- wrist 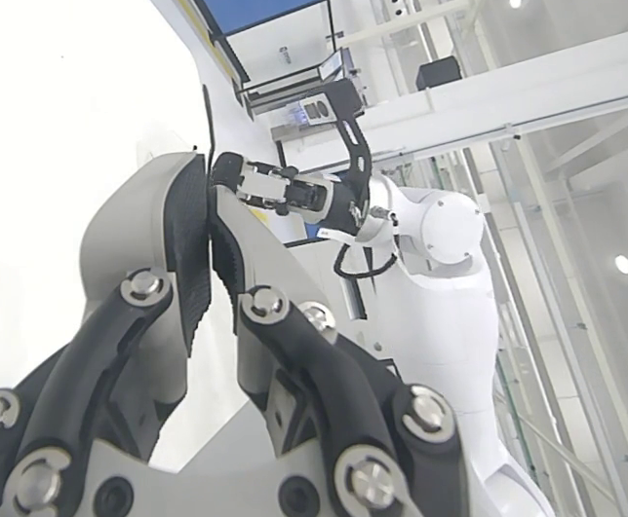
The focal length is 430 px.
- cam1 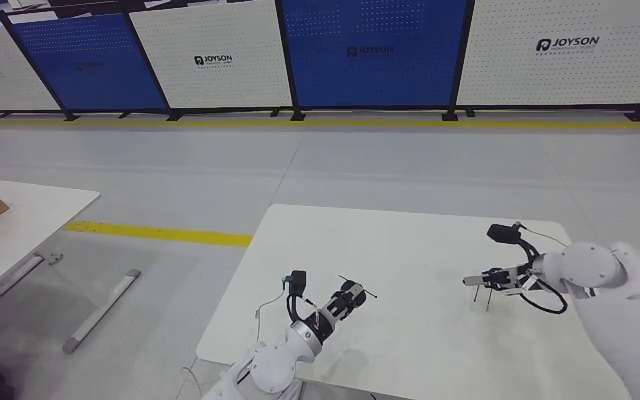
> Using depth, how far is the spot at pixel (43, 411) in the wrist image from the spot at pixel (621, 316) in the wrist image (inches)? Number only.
196.2
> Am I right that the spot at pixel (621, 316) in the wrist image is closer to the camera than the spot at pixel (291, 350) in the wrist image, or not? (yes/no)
No
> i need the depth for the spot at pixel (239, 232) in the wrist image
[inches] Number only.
4.3
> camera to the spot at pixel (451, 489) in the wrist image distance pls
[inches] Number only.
3.1
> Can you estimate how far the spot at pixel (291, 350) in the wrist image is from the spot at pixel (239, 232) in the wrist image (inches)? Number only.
1.4
